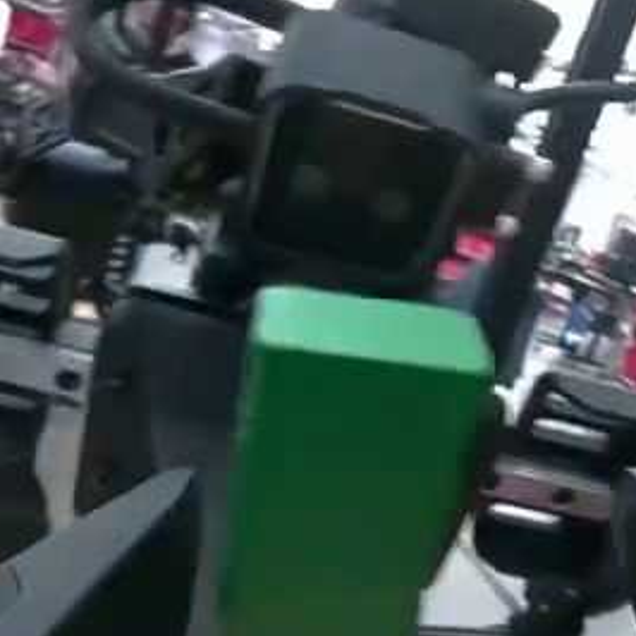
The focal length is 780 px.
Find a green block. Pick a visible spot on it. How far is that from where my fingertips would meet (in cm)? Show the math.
Where the fingertips would meet: at (418, 508), depth ≈ 11.0 cm
Green block: at (367, 390), depth ≈ 8.1 cm
Forward = object depth − fingertip depth = 8.1 − 11.0 = -2.9 cm
Right of the fingertips ≈ -0.8 cm
Down from the fingertips ≈ -1.7 cm
Total distance = √(forward² + right² + down²) = √((-2.9)² + (-0.8)² + (-1.7)²) = 3.5 cm
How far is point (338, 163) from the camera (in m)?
0.17
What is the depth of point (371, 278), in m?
0.19
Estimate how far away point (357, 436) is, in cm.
8.4
